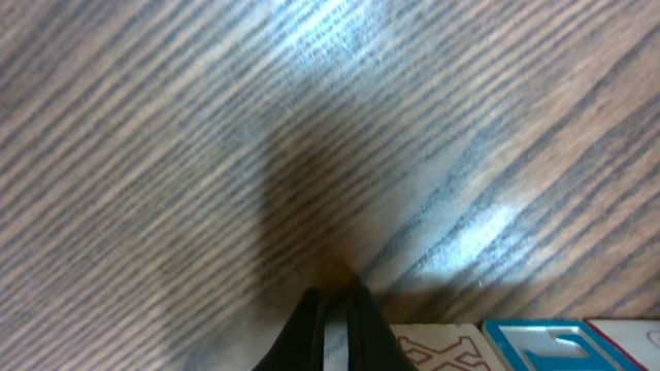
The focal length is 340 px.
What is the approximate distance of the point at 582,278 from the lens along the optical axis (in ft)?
0.31

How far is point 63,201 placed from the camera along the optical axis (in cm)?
9.2

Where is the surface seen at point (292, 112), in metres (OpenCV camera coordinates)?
(-0.010, -0.019, 0.086)

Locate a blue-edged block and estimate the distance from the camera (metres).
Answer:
(546, 340), 0.089 metres

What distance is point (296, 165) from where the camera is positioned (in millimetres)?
89

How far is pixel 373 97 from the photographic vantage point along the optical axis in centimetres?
8.5

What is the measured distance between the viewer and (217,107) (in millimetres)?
86

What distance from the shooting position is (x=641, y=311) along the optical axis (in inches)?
3.81

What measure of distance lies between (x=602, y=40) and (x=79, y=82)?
13.1 cm

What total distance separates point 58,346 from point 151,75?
8.9cm

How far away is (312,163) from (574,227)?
0.07 metres

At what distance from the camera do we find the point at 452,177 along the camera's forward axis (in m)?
0.09

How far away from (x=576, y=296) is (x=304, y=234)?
0.265 feet

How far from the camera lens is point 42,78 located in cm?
8.5

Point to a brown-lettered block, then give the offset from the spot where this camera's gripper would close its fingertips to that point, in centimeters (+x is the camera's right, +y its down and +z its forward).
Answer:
(441,348), offset (3.0, 0.9, -0.9)

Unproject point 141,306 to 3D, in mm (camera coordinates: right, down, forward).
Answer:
(-57, 36, 99)
